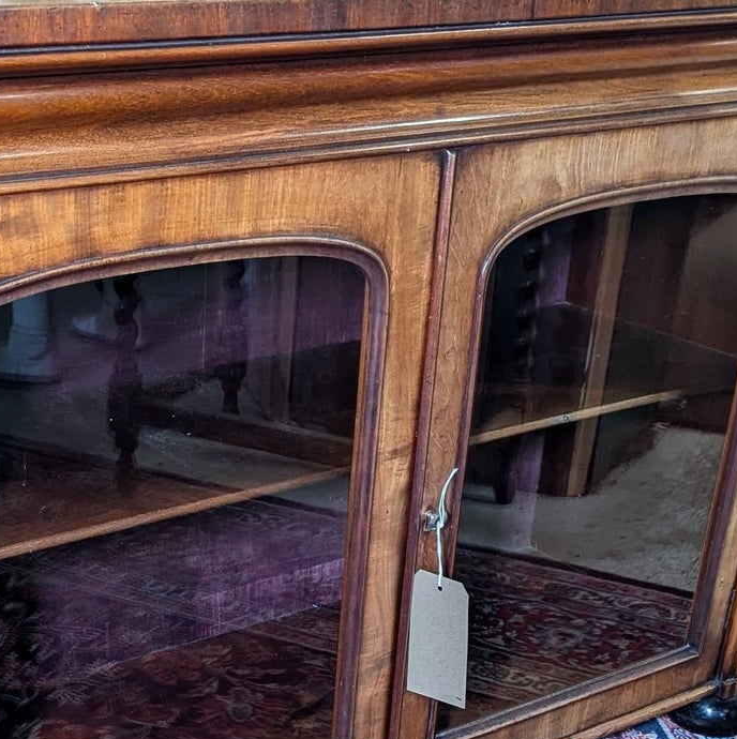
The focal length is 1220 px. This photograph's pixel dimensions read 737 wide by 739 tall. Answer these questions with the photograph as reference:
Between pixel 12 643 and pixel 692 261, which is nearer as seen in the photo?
pixel 12 643

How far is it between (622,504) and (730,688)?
0.97 feet

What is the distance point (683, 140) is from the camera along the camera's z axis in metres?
1.24

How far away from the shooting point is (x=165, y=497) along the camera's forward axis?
1.12 meters

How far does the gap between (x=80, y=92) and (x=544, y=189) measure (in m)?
0.47

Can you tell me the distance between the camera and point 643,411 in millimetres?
1443

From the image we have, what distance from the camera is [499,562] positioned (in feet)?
4.58

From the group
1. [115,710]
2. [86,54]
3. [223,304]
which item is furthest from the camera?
[115,710]

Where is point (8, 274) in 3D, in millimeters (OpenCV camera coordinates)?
(-262, -70, 872)

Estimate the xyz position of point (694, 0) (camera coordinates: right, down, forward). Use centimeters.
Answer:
(28, -32, 114)

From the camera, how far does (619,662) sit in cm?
148

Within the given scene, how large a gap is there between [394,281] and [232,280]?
0.14 meters

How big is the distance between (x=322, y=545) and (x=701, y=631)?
0.58m

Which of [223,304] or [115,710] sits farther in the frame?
[115,710]

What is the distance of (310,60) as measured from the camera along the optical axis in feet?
3.16

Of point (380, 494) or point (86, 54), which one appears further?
point (380, 494)

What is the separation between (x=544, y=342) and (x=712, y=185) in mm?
221

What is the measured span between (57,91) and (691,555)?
98 centimetres

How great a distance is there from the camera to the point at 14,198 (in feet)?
2.80

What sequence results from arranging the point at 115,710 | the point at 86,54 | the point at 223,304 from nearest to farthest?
the point at 86,54 → the point at 223,304 → the point at 115,710

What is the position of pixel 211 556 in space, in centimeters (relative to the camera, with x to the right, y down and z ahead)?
(-16, 19, 123)

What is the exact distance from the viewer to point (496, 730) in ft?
4.44

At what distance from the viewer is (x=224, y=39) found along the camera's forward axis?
0.89 m
